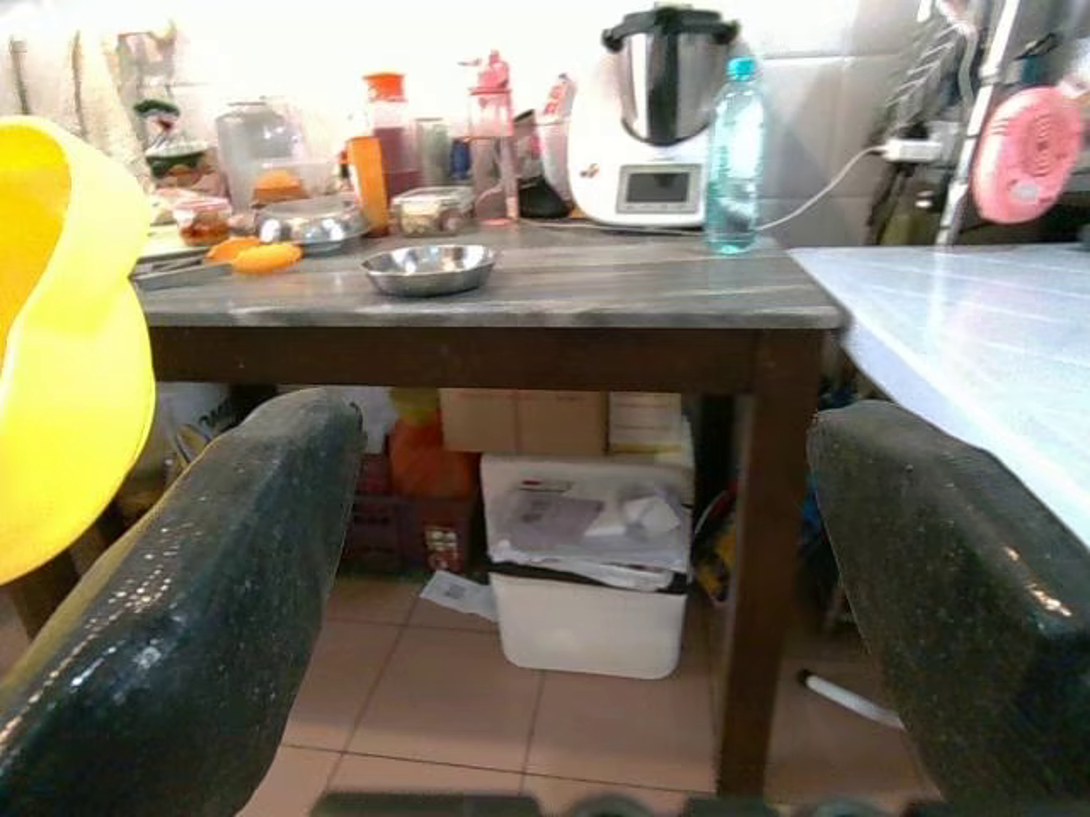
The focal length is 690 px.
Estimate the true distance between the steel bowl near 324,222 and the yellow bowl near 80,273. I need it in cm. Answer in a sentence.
The 3D distance between the steel bowl near 324,222 and the yellow bowl near 80,273 comes to 88.2cm.

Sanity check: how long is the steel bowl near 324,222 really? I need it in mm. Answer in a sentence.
Lengthwise, the steel bowl near 324,222 comes in at around 151mm.

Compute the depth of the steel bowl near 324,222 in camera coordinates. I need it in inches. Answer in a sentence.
The camera is separated from the steel bowl near 324,222 by 38.6in.

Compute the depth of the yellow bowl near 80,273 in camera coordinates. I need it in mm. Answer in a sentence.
The yellow bowl near 80,273 has a depth from the camera of 153mm.

